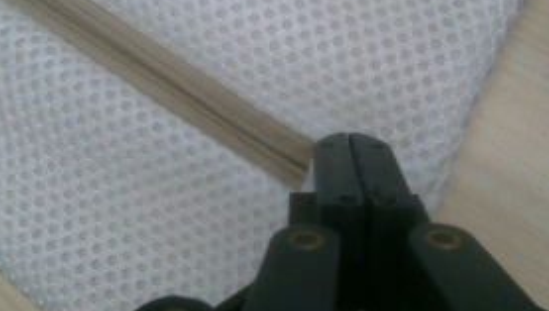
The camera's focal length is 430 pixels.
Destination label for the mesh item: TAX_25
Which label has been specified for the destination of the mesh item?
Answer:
TAX_25
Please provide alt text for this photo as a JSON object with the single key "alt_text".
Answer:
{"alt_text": "A black gripper over white mesh fabric with a beige zipper, resting on a pale wood-like surface."}
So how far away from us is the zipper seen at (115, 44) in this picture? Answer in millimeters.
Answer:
about 135 millimeters
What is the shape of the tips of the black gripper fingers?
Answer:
The tips of the gripper fingers are rounded.
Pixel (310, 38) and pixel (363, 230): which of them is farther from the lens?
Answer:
pixel (310, 38)
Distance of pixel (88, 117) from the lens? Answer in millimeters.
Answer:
about 130 millimeters
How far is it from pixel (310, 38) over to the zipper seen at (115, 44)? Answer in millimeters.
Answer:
about 63 millimeters
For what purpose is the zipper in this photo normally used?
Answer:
A zipper is normally used to open and close an opening in fabric.
